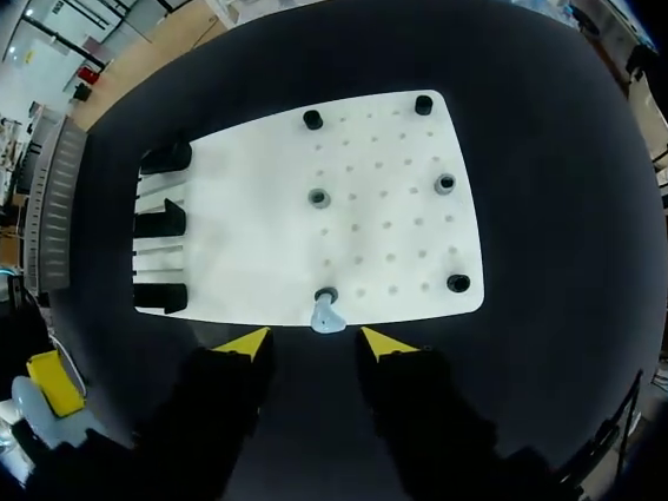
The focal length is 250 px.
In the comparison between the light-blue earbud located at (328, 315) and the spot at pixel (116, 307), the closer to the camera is the light-blue earbud located at (328, 315).
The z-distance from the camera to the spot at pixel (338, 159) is 0.159 meters.
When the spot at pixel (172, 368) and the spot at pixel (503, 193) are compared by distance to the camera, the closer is the spot at pixel (503, 193).
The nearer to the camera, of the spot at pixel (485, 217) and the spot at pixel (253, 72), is the spot at pixel (485, 217).
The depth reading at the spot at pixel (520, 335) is 0.132 meters.
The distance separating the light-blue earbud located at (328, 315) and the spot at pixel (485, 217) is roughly 0.118 meters.
